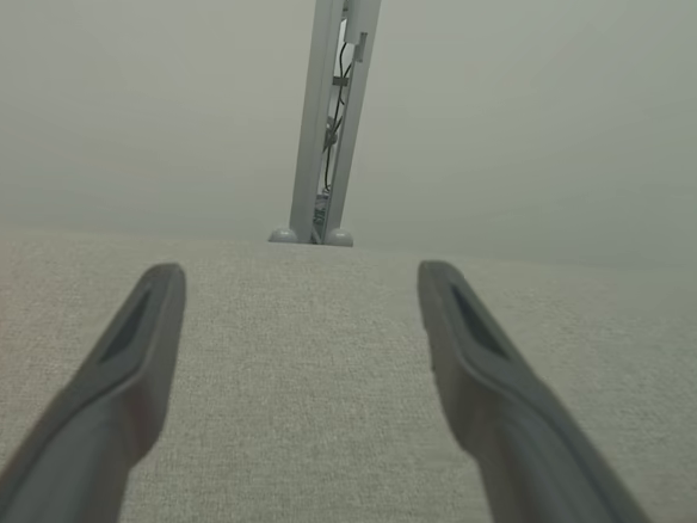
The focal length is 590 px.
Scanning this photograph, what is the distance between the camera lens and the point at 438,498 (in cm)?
26.5

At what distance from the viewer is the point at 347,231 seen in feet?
2.655

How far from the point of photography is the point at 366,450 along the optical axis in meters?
0.280

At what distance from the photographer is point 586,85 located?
0.745 meters

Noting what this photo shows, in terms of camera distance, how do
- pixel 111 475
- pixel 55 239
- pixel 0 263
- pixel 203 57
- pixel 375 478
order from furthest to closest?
pixel 203 57, pixel 55 239, pixel 0 263, pixel 375 478, pixel 111 475

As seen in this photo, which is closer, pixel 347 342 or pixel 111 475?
pixel 111 475

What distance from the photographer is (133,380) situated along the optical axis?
0.260ft

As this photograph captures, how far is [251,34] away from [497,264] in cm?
38.0

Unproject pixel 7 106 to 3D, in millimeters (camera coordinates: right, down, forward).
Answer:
(-396, -178, 648)

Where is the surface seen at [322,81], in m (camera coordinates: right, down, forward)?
(-0.031, -0.214, 0.694)

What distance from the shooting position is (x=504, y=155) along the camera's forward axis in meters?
0.780

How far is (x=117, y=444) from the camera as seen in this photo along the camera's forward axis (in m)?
0.076

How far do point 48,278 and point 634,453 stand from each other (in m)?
0.346

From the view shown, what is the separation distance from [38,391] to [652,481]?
0.289 m

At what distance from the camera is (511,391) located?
0.080m

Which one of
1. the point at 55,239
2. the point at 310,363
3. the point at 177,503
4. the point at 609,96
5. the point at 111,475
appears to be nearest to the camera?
the point at 111,475

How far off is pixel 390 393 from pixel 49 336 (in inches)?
7.25

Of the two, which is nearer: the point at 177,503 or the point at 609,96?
the point at 177,503

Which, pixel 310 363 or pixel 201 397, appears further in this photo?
pixel 310 363

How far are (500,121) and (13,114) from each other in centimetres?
59.3

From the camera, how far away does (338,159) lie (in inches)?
29.70

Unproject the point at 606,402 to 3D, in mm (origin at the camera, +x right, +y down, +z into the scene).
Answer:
(140, 76, 341)

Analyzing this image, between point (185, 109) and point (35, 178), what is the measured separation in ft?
0.679
